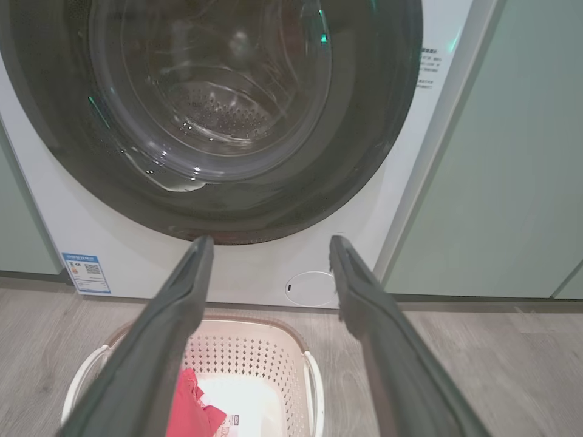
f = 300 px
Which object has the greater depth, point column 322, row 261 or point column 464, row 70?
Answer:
Point column 322, row 261
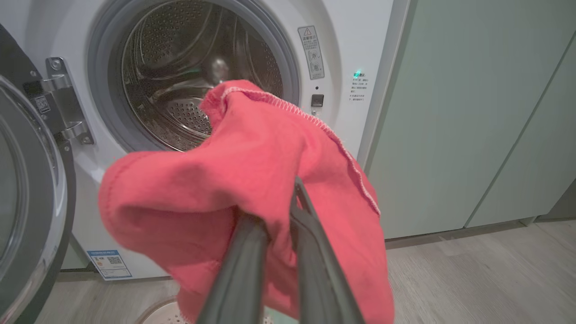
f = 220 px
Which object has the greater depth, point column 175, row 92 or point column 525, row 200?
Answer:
Point column 525, row 200
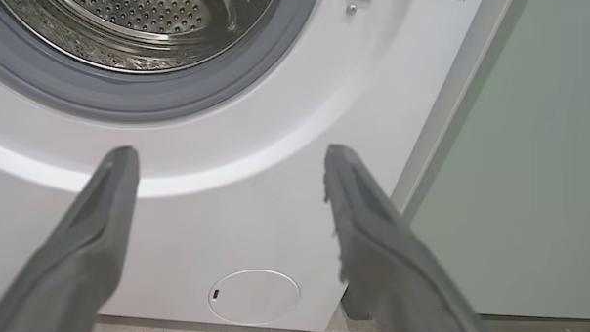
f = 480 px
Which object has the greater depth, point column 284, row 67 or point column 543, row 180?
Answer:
Point column 543, row 180
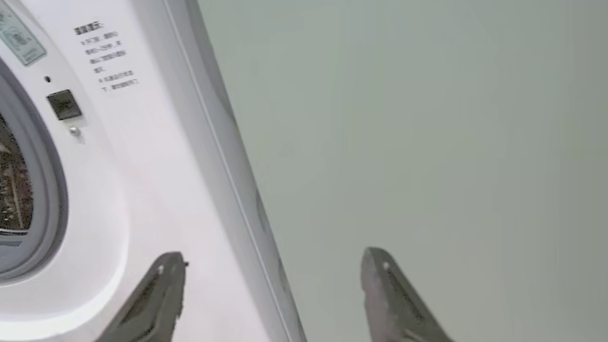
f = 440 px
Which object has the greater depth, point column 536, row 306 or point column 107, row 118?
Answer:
Point column 536, row 306
